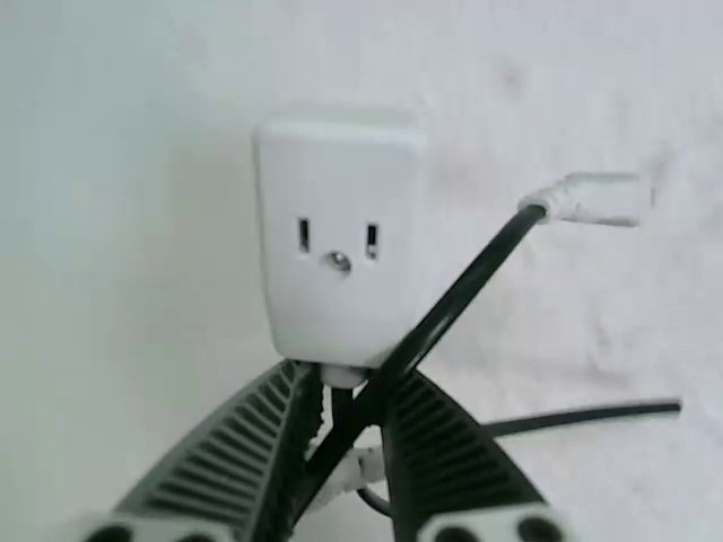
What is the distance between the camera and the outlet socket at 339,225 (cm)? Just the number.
9.8

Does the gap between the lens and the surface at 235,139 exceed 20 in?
No

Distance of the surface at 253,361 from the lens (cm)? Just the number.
26.1

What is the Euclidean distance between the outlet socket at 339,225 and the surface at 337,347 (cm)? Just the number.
2.9

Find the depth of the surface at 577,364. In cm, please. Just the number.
21.6

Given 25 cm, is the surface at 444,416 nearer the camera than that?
Yes

